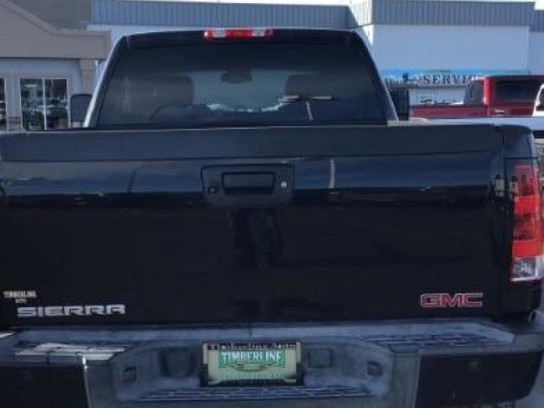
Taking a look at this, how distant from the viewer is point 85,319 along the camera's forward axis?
2.88 metres

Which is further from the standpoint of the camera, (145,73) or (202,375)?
(145,73)

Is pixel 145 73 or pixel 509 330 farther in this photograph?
pixel 145 73

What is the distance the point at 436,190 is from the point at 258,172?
652 mm

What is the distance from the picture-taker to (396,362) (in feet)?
9.25

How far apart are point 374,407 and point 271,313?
0.51 metres

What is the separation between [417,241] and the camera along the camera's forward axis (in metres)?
2.88

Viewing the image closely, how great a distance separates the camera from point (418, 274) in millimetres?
2893

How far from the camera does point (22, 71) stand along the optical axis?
102ft

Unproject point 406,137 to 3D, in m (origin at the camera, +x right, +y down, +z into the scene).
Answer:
(0.49, -0.24, 2.86)

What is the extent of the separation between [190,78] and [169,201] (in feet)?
6.48

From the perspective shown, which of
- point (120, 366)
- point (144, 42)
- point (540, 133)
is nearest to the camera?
point (120, 366)

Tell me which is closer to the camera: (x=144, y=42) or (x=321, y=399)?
(x=321, y=399)

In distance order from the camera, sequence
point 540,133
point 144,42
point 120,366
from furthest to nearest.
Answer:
point 540,133 → point 144,42 → point 120,366

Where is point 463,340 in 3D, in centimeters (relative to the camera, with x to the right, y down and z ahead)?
(70, 50, 287)

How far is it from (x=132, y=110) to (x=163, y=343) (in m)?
2.11

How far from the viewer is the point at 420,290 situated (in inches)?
114

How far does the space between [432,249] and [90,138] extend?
1.32 metres

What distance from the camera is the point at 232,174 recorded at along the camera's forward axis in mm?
2826

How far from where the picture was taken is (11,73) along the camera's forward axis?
101ft

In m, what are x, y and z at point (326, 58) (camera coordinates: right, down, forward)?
(0.33, -0.88, 4.73)

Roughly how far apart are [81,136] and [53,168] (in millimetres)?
155

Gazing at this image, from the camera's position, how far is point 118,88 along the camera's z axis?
15.2ft
